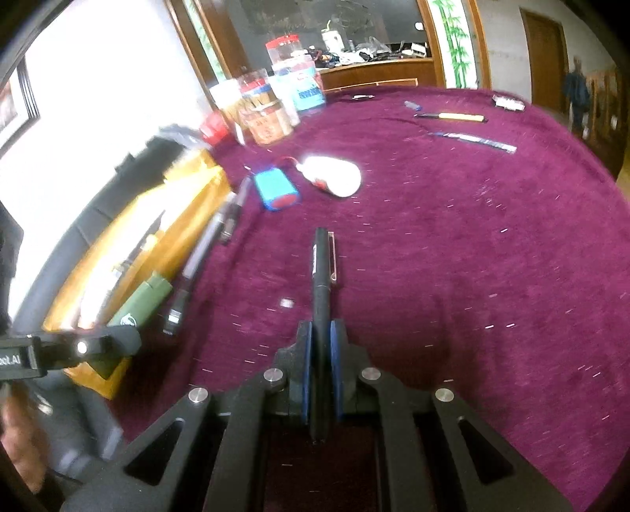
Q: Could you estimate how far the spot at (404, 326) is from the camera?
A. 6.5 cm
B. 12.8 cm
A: B
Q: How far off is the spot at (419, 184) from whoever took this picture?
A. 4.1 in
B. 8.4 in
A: B
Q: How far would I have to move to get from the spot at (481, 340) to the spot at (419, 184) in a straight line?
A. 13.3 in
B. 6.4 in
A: B
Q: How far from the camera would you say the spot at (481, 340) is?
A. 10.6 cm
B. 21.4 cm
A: A
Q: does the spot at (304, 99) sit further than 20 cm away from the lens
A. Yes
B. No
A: A
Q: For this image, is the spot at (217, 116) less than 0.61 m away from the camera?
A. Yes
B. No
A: B
